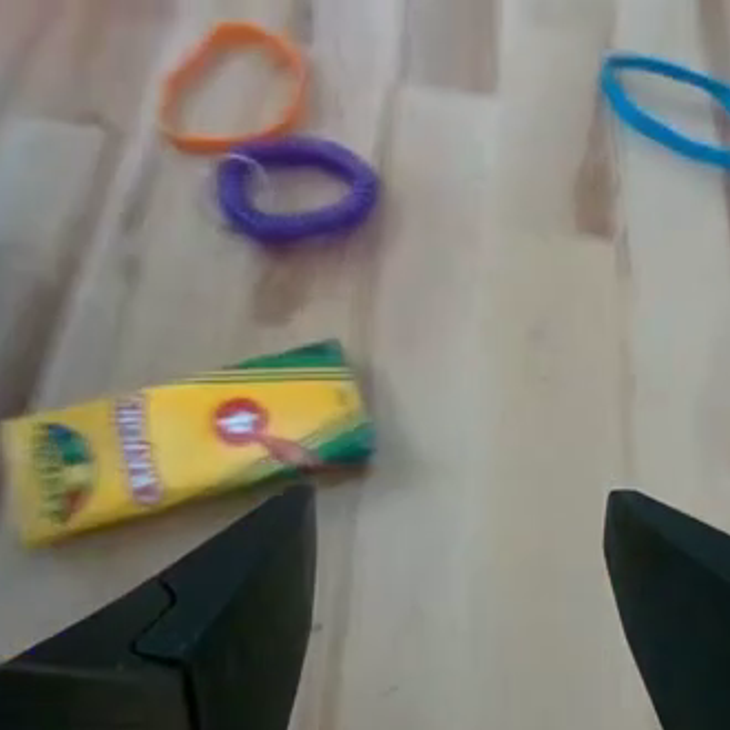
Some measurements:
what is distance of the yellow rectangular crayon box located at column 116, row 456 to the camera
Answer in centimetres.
Approx. 18.7 centimetres
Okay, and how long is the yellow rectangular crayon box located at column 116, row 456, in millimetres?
Approx. 96 millimetres
